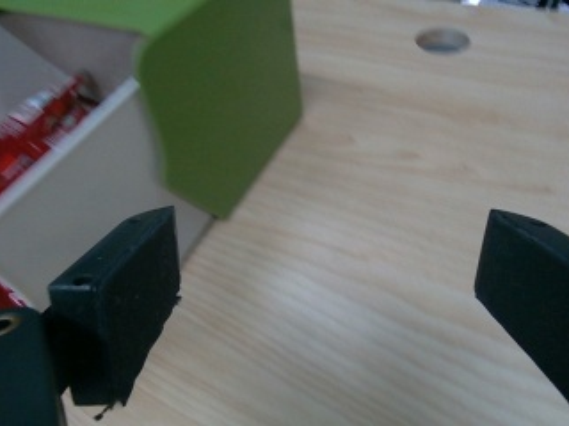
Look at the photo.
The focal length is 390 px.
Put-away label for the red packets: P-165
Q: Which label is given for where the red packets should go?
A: The red packets should go to P-165.
Q: How much more distant from the viewpoint is the spot at (192, 210) than the box wall at (82, 205)? Give it in centimetres. Leave out the unit.
A: 7.4
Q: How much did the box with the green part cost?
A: The photo can't show what the box cost.
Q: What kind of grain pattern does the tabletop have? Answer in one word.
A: Wood
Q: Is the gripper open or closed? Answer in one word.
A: Open
Q: How far from the spot at (192, 210) is the box wall at (82, 205)? Give it in centimetres. Leave out the unit.
A: 7.9
